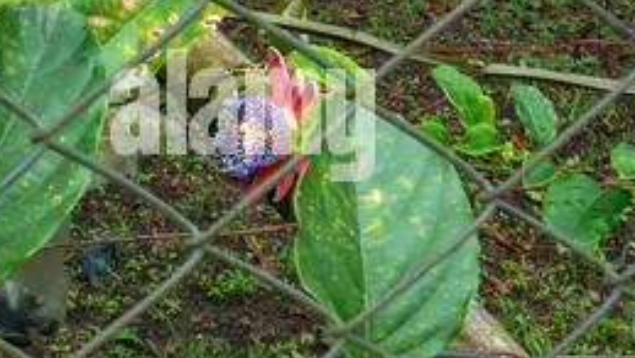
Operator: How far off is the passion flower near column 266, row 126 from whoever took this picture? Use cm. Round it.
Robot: ~164 centimetres
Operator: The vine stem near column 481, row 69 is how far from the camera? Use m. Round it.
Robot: ~1.98 metres
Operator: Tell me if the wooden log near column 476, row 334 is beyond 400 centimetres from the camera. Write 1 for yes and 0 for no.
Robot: 0
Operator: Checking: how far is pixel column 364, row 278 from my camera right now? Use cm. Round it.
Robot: ~144 centimetres
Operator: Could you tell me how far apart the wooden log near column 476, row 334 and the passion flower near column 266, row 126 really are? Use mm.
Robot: ~236 millimetres
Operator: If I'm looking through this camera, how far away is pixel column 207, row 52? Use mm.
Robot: ~1751 millimetres
